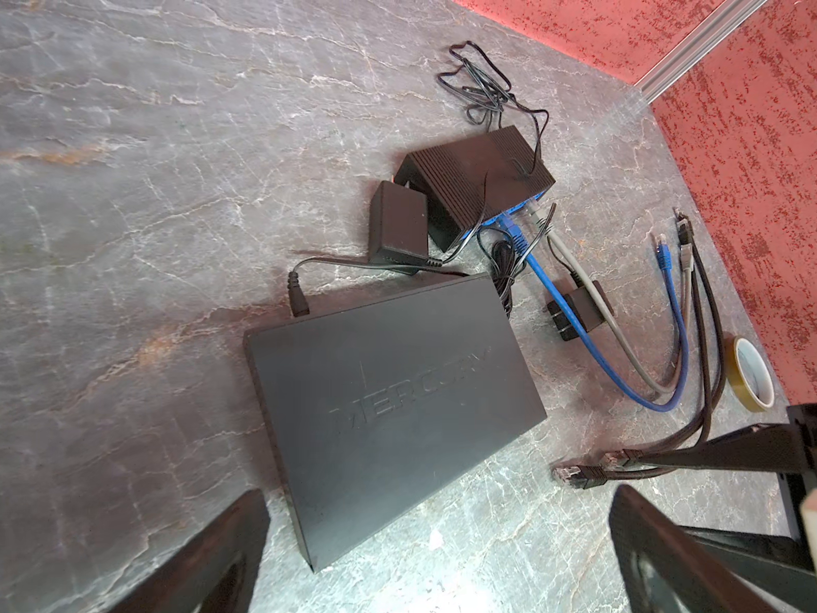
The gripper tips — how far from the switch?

about 9.4 cm

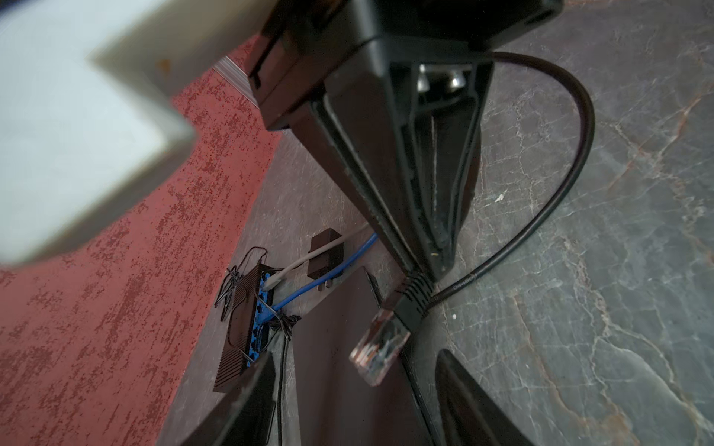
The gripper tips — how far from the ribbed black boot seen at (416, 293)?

about 3.5 cm

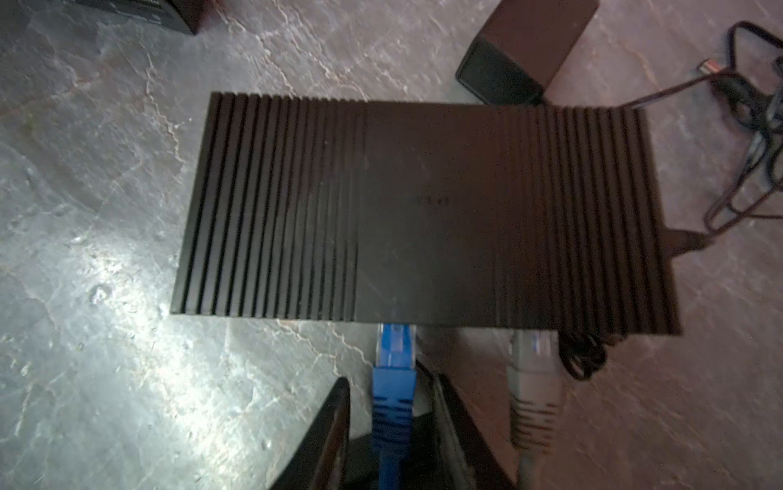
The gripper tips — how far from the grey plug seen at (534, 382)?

about 4.8 cm

